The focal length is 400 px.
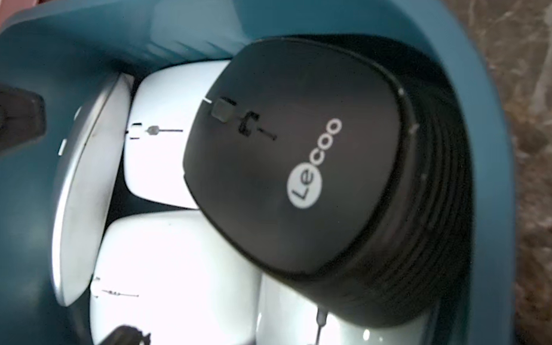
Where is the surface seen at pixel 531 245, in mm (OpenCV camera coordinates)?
(75, 20, 114)

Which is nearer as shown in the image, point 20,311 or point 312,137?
point 312,137

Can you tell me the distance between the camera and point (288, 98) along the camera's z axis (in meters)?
0.12

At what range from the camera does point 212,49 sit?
0.16 m

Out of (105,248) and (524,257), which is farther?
(105,248)

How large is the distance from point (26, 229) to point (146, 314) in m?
0.09

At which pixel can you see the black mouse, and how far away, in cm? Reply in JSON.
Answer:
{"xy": [286, 159], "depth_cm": 11.1}

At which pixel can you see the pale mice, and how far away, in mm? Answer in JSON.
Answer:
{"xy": [175, 293], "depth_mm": 158}

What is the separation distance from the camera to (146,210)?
19.7cm

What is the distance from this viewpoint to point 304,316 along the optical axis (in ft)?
0.43

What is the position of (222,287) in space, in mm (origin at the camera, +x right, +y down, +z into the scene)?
(-18, 38, 153)

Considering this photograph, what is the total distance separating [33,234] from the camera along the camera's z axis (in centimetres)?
21.8

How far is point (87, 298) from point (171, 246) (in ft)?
0.27

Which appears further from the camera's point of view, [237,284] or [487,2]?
[237,284]

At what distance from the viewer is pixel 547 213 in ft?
0.36

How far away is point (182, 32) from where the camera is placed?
5.99 inches

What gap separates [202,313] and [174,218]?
0.04 metres

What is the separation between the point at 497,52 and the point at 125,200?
6.85 inches

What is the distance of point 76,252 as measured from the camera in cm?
20.1
